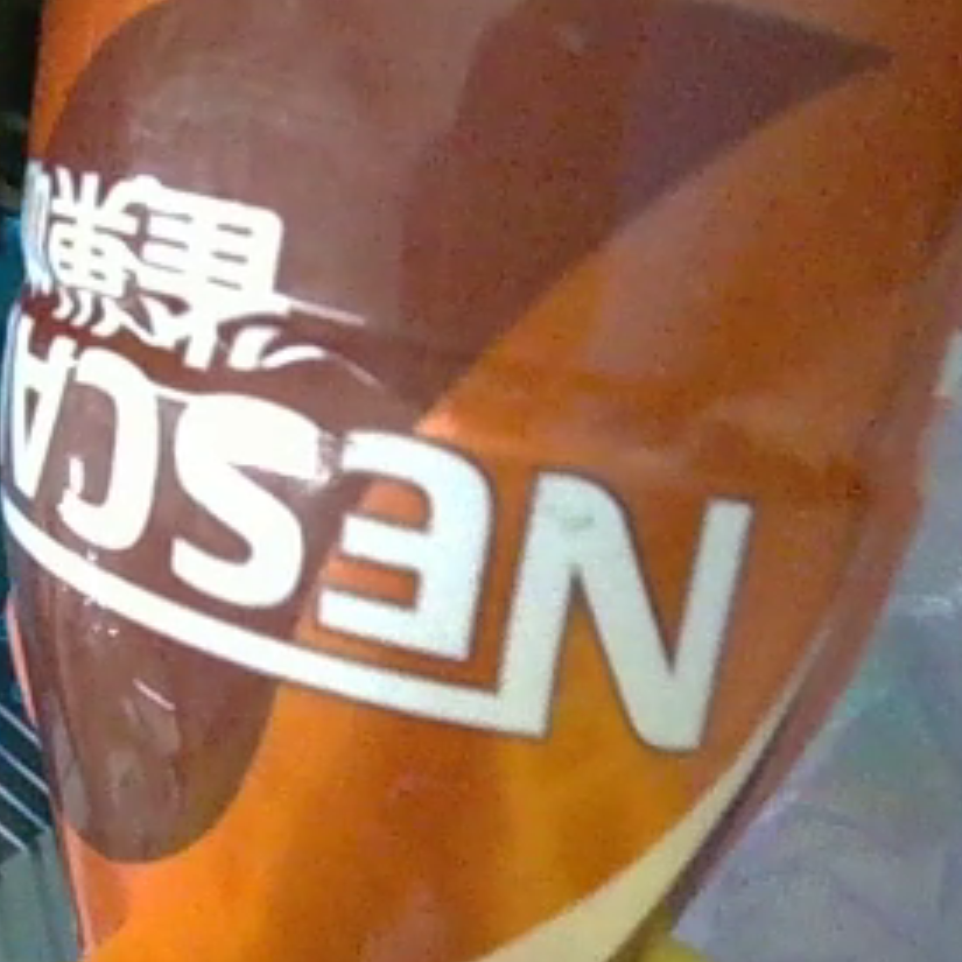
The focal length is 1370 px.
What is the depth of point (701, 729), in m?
0.071
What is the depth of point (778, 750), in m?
0.076
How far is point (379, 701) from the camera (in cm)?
6.8
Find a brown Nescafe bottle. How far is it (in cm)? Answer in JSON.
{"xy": [543, 64], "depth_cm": 5.9}
